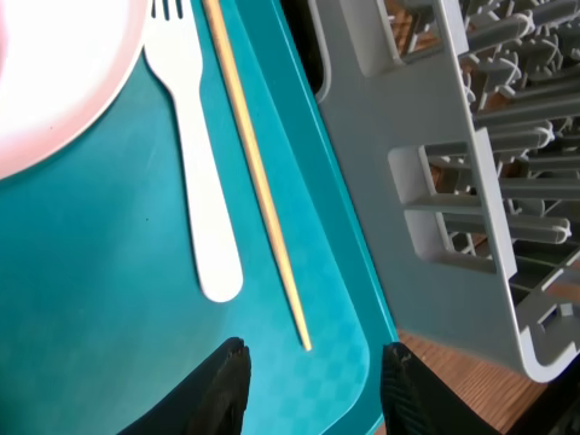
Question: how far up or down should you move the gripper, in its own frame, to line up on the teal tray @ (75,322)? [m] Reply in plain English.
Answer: The gripper's vertical error to the teal tray @ (75,322), expressed in its own frame, is 0.05 meters down.

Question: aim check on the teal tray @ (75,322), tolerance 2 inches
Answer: No

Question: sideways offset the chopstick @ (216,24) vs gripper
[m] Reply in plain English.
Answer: Laterally, the chopstick @ (216,24) lies away from the gripper tips by 0.05 meters to the left.

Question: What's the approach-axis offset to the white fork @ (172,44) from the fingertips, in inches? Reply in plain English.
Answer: Along the gripper's pointing direction, the white fork @ (172,44) lies ahead of the fingertips by 5 inches.

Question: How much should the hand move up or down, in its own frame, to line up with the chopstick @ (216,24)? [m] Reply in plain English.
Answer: In the gripper's own frame, the vertical correction needed to align with the chopstick @ (216,24) is 0.07 meters up.

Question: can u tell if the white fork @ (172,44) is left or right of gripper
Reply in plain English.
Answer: The side of the gripper that the white fork @ (172,44) is on is the left.

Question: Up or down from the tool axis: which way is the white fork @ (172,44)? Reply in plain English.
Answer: To aim directly at the white fork @ (172,44), the end effector must shift, in its own frame, up.

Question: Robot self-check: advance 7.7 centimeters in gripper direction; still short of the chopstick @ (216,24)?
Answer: Yes

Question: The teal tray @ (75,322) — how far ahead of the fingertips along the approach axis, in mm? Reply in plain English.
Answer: The forward offset of the teal tray @ (75,322) from the gripper's fingertips along the tool axis is 65 millimeters.

